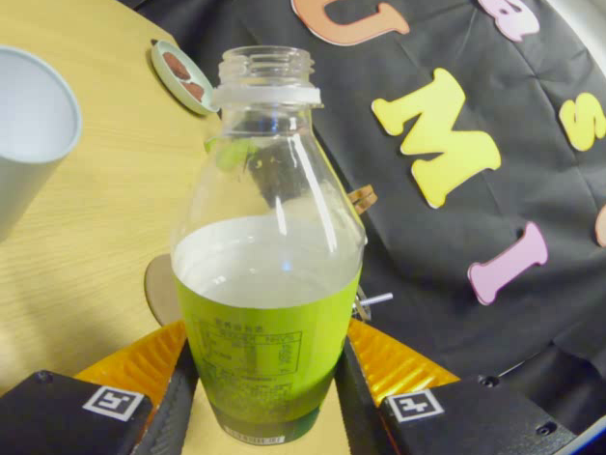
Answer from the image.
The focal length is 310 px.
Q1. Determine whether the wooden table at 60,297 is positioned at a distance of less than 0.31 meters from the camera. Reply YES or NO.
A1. YES

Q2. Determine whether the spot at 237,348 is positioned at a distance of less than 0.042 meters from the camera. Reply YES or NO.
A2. NO

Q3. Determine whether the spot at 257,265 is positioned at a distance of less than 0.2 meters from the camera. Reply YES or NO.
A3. YES

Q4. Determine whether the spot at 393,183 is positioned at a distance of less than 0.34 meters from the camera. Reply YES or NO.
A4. NO

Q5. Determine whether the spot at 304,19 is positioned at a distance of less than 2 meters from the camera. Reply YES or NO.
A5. YES

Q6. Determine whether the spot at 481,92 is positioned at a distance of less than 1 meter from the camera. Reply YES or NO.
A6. YES

